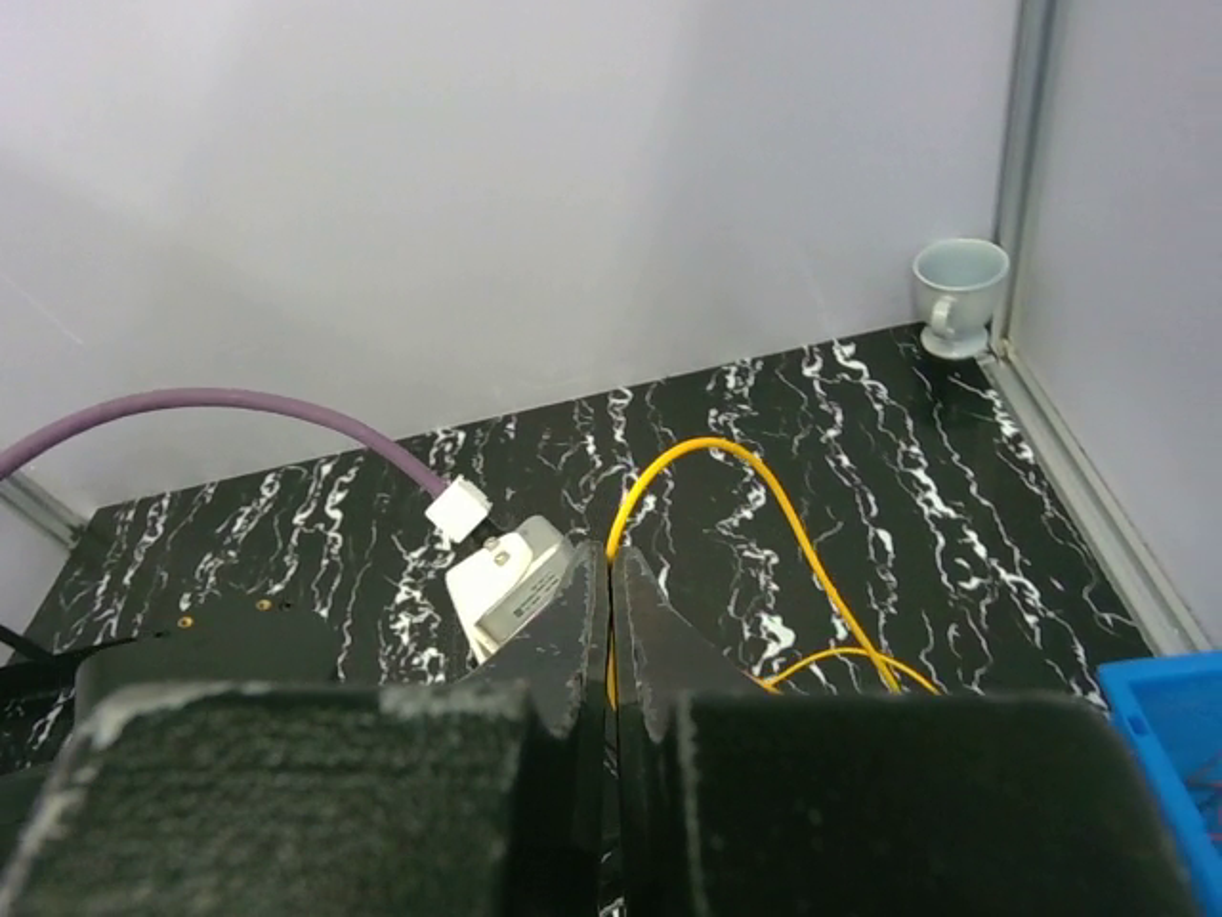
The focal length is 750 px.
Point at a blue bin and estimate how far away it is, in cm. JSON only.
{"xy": [1165, 702], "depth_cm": 42.9}
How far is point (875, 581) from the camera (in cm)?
62.5
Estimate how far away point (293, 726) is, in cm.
3.3
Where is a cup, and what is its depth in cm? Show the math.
Location: (957, 272)
Opposite edges: (961, 239), (961, 358)
Span in the image = 358 − 239 = 119 px
Physical span ≈ 11.8 cm
Distance = focal length × physical span / span in the image = 750 × 11.8 / 119 = 74.4 cm
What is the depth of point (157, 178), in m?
0.674
